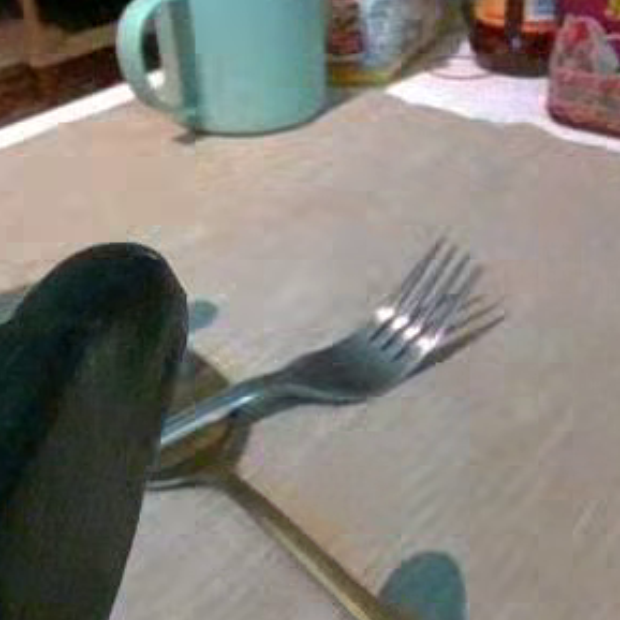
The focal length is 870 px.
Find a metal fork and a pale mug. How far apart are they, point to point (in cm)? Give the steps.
Metal fork: pixel (361, 365), depth ≈ 24.3 cm
Pale mug: pixel (232, 5), depth ≈ 36.6 cm
Difference in the image plane ≈ 14.4 cm
Depth difference = 36.6 - 24.3 = 12.3 cm
Total distance = √(difference in the image plane² + depth difference²) = √(14.4² + 12.3²) = 18.9 cm
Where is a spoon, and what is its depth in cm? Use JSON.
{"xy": [202, 460], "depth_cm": 21.1}
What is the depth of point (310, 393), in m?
0.231
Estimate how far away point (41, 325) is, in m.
0.076
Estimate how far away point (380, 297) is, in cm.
27.5
